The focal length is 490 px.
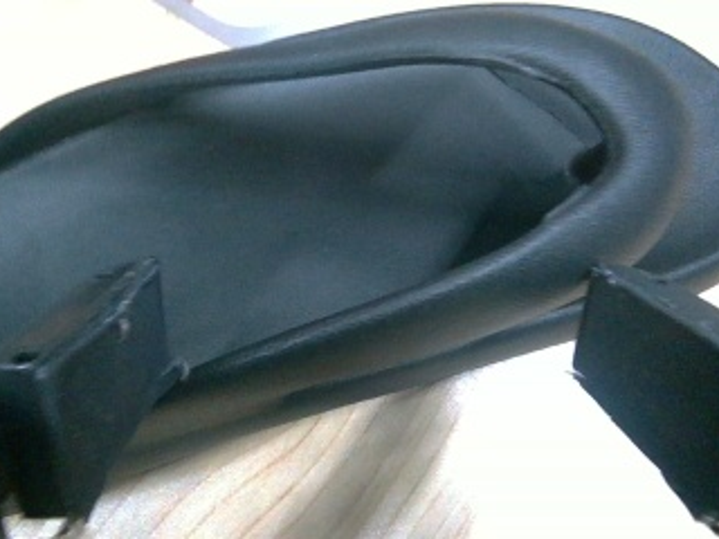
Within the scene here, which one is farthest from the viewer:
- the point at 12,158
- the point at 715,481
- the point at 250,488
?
the point at 12,158

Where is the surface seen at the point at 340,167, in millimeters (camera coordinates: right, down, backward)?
(-6, -31, -150)

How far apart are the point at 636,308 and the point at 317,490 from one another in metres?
0.089

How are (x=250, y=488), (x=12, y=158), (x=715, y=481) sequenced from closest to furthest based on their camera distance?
(x=715, y=481) → (x=250, y=488) → (x=12, y=158)

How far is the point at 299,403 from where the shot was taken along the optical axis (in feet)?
0.376

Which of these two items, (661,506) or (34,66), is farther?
(34,66)

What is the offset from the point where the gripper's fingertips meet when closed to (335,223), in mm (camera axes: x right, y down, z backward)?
(-9, -21, -31)

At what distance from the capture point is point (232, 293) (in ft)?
0.445

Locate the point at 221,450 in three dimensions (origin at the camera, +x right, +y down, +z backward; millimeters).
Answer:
(-38, 49, -129)

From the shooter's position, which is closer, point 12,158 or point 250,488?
point 250,488

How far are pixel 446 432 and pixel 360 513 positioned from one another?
0.101ft

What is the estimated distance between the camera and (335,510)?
126 mm

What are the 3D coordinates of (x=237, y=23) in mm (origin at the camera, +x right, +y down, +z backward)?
(-44, -88, -170)

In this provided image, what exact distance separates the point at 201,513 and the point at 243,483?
0.042 feet

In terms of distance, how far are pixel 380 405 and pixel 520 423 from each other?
0.125 ft

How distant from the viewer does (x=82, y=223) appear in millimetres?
148

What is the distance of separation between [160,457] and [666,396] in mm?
113

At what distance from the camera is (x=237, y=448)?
130mm

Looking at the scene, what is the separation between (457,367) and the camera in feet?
0.427

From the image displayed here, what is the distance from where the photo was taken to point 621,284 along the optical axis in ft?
0.275

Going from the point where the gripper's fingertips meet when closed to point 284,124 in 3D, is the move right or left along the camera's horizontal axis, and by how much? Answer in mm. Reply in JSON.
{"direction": "left", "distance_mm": 26}

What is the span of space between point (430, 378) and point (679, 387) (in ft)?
0.217

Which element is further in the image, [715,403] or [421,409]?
[421,409]

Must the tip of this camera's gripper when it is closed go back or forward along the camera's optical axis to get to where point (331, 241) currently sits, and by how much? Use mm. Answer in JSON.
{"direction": "forward", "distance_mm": 28}

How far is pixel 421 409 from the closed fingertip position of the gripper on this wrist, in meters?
0.041

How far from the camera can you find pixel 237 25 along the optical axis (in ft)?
0.560

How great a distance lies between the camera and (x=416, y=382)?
13.3cm
